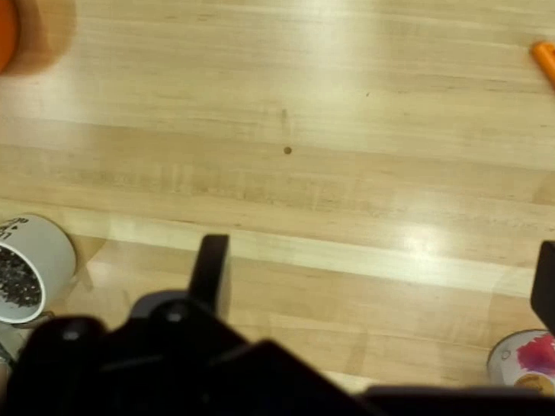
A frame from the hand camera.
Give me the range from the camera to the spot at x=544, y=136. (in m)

0.372 m

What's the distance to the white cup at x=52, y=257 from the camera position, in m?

0.465 m

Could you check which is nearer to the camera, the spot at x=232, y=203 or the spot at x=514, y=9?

The spot at x=514, y=9

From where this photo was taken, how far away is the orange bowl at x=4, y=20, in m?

0.382 m

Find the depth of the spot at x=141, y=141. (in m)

0.437 m

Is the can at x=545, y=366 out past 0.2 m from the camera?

Yes

